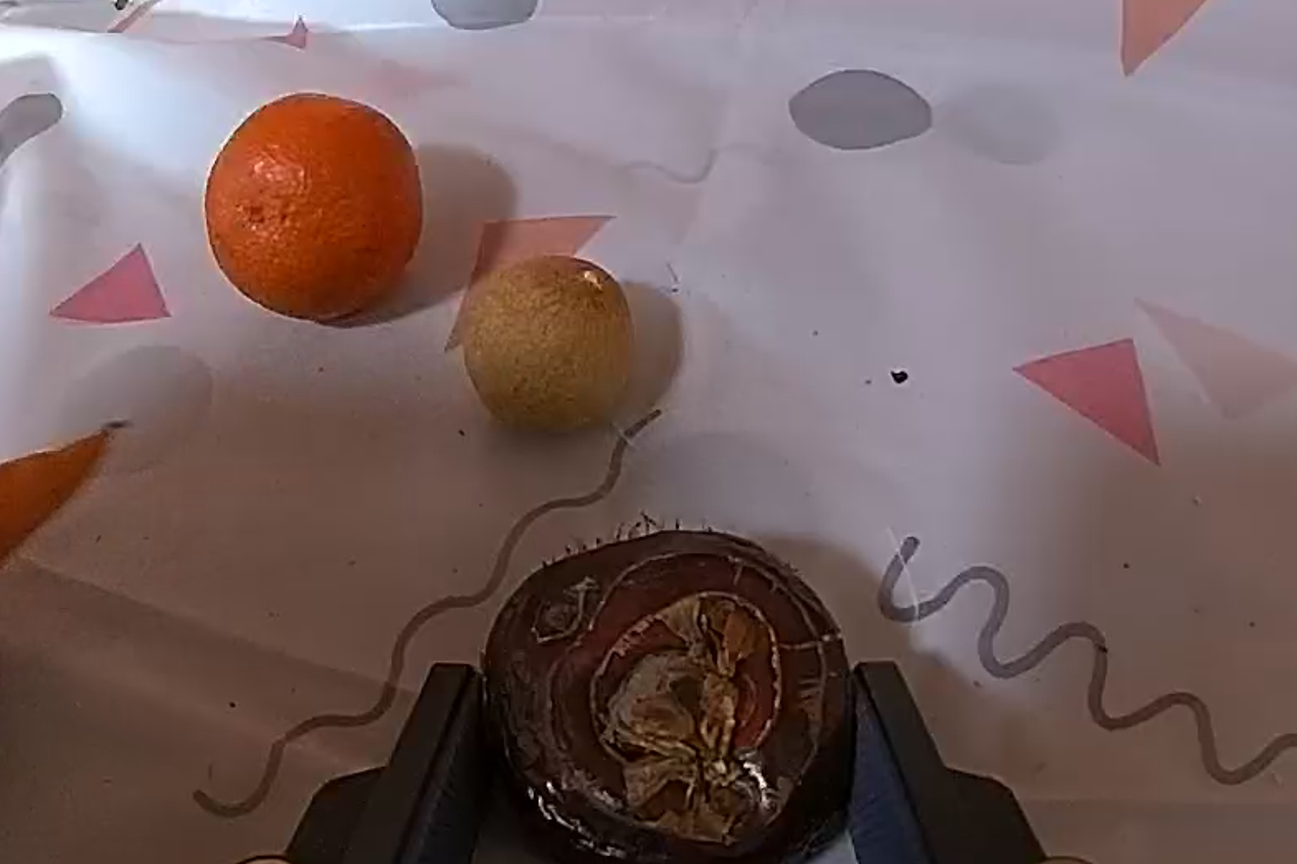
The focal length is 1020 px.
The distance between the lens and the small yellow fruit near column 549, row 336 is 14.5 centimeters.
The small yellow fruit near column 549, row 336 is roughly 2.6 centimeters across.
